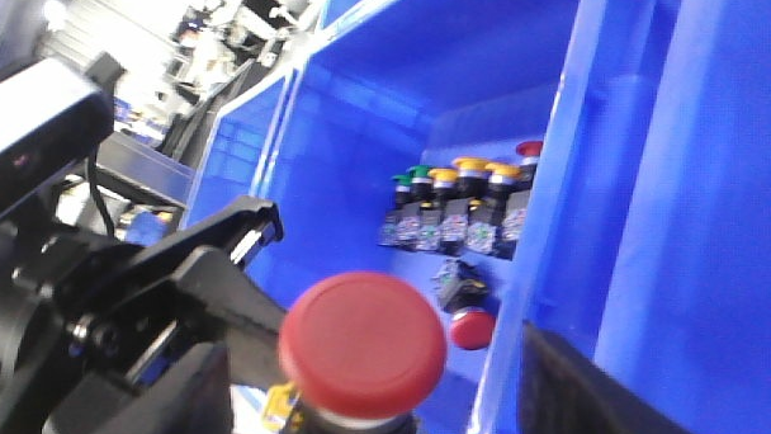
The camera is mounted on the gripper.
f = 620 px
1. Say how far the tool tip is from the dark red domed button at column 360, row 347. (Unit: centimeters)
roughly 2.3 centimeters
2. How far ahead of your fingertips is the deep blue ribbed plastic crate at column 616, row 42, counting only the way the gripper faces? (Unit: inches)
The deep blue ribbed plastic crate at column 616, row 42 is 5.3 inches ahead.
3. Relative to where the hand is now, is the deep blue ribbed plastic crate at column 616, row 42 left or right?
I'd say right.
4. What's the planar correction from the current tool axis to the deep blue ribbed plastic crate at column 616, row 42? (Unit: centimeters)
The alignment correction needed for the deep blue ribbed plastic crate at column 616, row 42 in the gripper's own frame is 9.1 centimeters right and 4.9 centimeters up.
